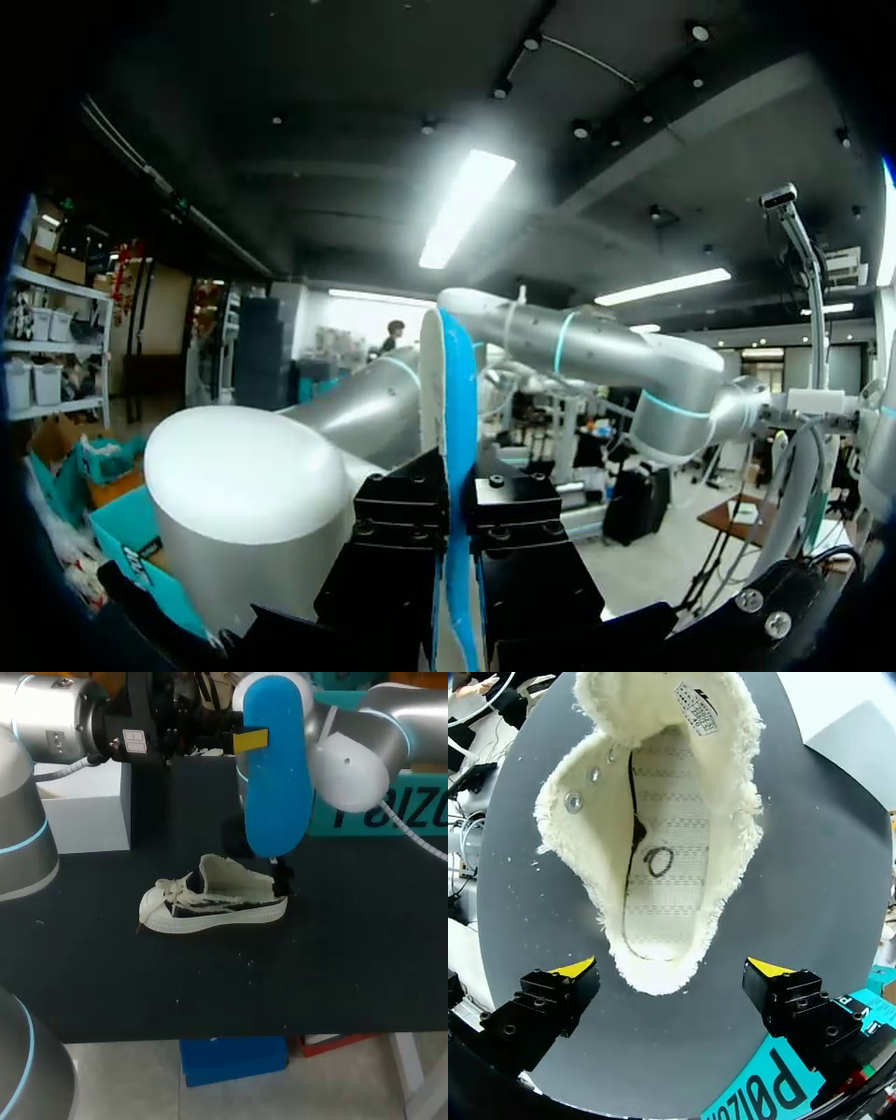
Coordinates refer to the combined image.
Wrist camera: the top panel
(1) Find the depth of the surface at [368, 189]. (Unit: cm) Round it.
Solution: 296 centimetres
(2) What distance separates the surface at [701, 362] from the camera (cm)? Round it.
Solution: 31 centimetres
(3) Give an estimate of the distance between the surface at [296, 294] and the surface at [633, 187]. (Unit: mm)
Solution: 5593 millimetres
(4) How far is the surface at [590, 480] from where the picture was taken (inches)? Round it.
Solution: 82 inches
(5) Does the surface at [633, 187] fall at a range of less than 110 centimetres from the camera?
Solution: no
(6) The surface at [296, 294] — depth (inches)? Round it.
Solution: 195 inches
